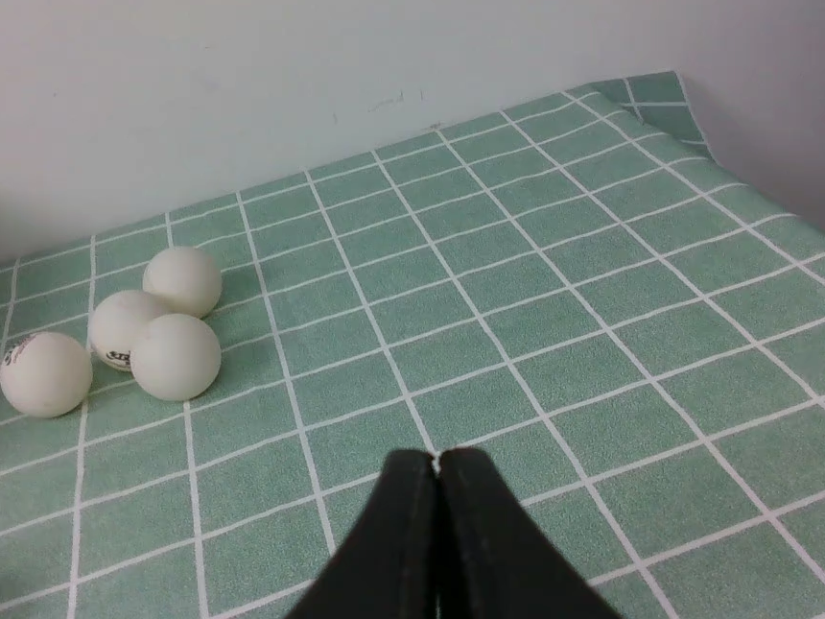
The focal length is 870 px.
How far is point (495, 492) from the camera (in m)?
0.100
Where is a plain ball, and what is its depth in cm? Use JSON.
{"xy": [127, 310], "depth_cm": 41.9}
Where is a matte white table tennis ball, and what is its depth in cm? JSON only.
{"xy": [46, 363], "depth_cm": 39.9}
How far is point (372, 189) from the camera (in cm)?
55.9
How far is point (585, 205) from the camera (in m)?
0.490
